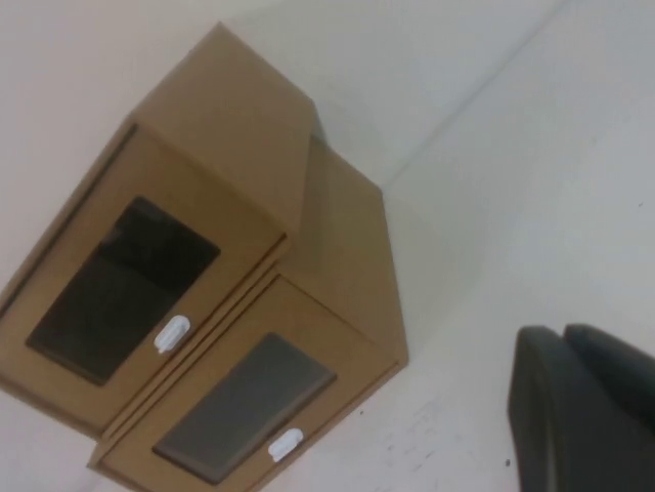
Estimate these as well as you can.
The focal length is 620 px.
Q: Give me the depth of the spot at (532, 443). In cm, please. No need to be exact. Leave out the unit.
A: 7
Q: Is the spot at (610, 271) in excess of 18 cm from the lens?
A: yes
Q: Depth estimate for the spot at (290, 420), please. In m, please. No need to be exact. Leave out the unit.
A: 0.57
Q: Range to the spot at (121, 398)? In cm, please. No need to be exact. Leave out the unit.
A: 55
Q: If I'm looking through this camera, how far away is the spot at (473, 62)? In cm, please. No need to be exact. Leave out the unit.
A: 75
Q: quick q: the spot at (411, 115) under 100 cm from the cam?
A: yes
